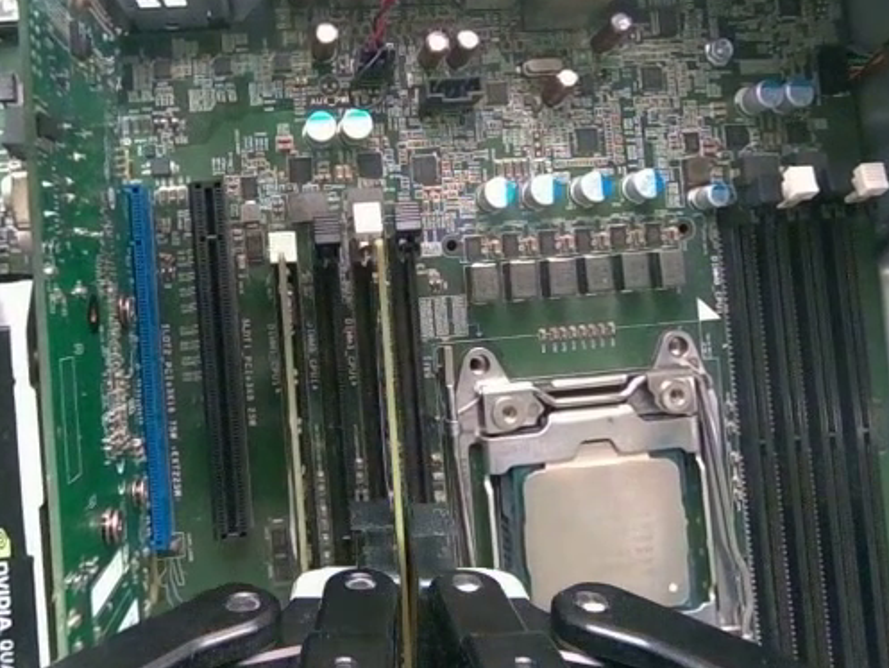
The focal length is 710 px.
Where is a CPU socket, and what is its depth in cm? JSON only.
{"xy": [600, 511], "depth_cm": 18.4}
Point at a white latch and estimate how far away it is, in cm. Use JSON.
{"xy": [367, 219], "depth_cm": 17.2}
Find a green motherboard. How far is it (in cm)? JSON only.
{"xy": [573, 128], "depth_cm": 19.6}
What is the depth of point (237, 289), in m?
0.186
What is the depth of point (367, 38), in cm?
19.1
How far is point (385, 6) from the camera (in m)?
0.166
